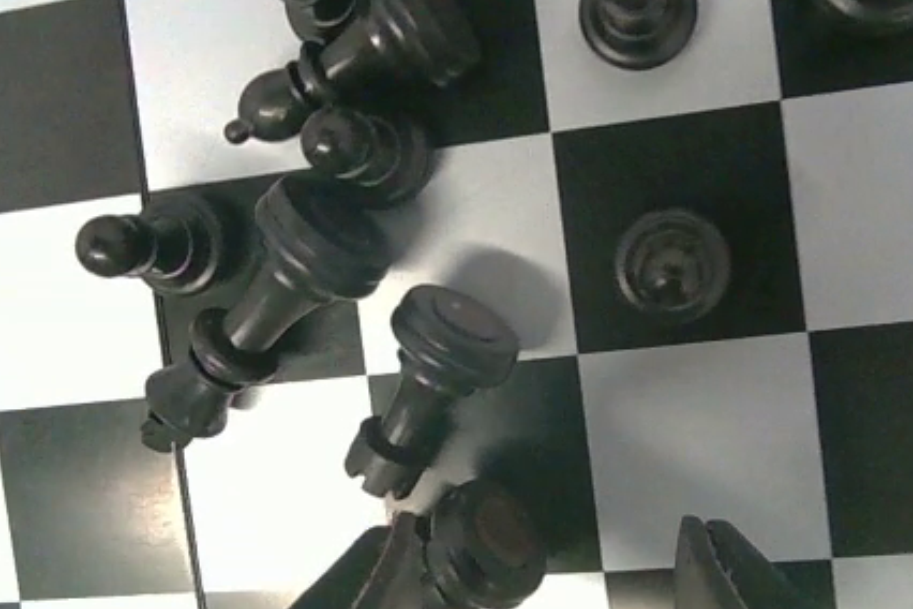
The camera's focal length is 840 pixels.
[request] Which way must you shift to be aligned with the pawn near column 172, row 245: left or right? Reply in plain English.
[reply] My answer: left.
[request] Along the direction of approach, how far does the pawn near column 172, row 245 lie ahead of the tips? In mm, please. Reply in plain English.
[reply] Close to 35 mm.
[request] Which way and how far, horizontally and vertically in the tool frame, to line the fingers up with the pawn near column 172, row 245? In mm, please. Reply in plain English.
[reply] Shift 52 mm left and 24 mm up.
